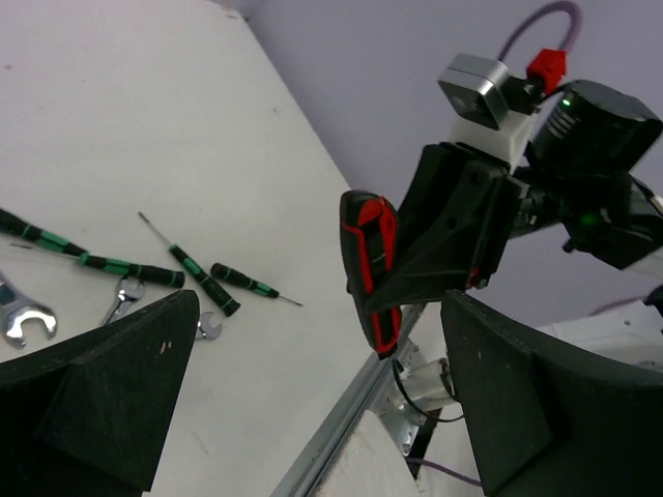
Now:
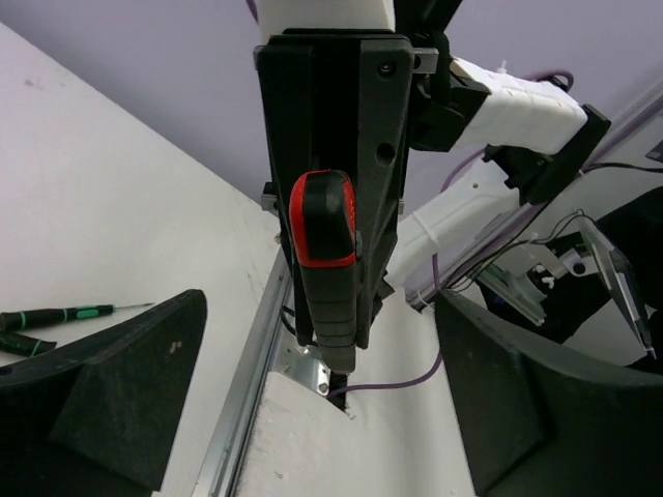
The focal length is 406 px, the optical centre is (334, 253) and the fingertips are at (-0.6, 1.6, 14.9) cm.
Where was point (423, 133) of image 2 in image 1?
[603, 249]
